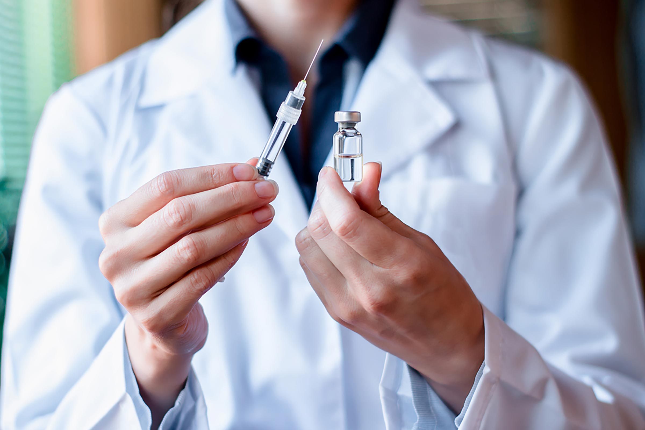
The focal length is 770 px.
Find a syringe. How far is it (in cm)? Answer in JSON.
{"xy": [284, 124], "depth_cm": 42.0}
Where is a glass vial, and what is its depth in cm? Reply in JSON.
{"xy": [347, 147], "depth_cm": 40.9}
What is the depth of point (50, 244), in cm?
52.4
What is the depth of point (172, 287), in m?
0.40
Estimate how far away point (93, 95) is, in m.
0.58
